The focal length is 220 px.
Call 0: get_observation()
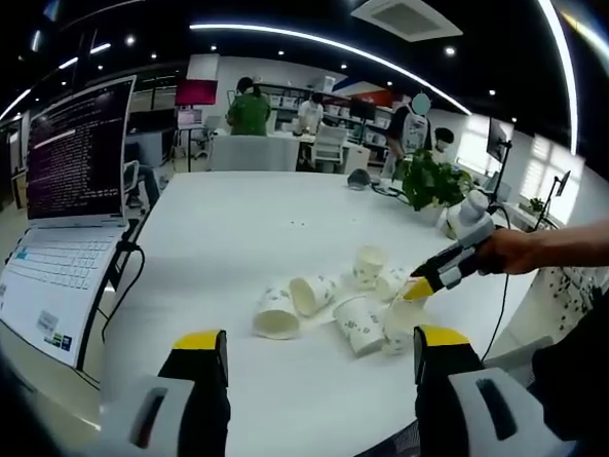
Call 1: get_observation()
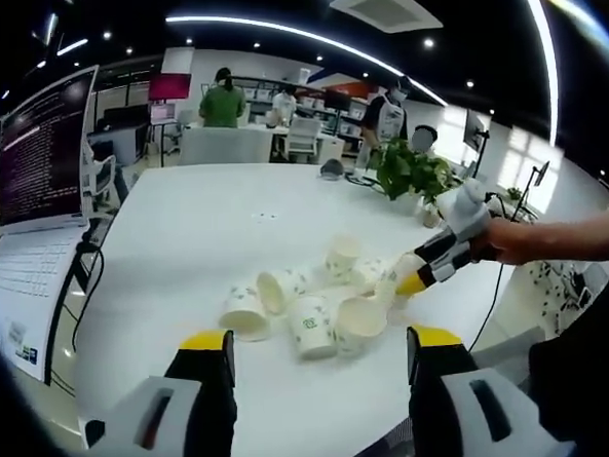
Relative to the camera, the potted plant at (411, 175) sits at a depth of 0.76 metres.
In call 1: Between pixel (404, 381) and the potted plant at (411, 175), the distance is 0.73 metres.
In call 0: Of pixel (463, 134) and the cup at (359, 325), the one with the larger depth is pixel (463, 134).
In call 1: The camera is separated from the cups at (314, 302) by 0.31 metres.
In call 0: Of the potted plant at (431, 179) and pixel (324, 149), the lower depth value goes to the potted plant at (431, 179).
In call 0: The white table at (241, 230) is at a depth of 0.61 metres.
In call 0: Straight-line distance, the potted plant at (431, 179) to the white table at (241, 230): 0.72 metres.
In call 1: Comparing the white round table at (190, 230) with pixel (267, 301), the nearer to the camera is pixel (267, 301).
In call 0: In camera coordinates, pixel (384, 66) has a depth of 3.97 metres.
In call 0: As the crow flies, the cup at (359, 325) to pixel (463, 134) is 6.55 metres.
